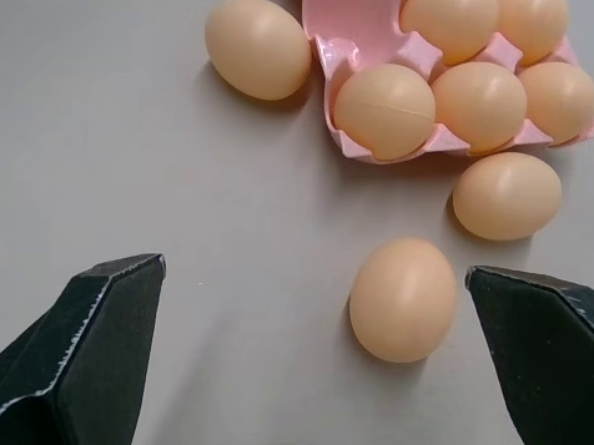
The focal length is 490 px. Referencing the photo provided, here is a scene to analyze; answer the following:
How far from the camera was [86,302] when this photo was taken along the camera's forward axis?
0.222 feet

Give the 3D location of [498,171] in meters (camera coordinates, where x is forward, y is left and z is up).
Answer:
(0.205, -0.083, 0.021)

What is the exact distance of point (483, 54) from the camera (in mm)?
231

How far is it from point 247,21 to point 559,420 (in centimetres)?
18.3

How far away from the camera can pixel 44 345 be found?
0.060 m

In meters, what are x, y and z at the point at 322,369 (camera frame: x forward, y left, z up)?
(0.178, -0.009, -0.054)

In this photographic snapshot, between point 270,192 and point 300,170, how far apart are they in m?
0.019

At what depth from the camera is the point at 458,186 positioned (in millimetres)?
215

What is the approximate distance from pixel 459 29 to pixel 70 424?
0.723 ft

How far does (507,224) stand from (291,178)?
0.092 meters

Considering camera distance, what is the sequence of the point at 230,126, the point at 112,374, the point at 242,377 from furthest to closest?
the point at 230,126 > the point at 242,377 > the point at 112,374

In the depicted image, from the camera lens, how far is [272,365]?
6.88 inches

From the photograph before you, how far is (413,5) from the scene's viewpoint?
8.96 inches

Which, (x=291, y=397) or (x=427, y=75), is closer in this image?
(x=291, y=397)

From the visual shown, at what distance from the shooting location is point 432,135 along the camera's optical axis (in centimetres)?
20.7

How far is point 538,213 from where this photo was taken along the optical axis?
205mm

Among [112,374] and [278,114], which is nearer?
[112,374]

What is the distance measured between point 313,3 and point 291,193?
0.287 ft

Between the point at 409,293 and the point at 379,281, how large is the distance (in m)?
0.012

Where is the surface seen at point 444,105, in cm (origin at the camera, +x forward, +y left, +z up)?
(21.2, -6.3, 5.0)

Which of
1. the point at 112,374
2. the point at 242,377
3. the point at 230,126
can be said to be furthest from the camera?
the point at 230,126

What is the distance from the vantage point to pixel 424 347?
0.169m

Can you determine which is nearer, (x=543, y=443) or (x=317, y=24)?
(x=543, y=443)
